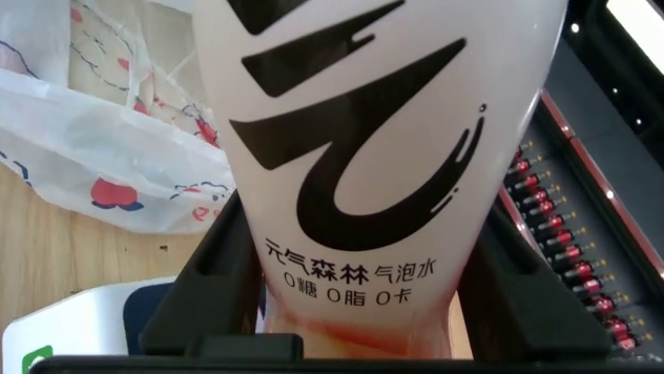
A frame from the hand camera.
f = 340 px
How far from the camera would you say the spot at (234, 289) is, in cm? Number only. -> 7.6
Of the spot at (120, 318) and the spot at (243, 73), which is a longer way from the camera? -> spot at (120, 318)
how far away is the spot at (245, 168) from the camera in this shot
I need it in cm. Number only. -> 6.8
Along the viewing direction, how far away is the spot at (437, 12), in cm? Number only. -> 4.7
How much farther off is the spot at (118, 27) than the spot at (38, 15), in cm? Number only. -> 7.3
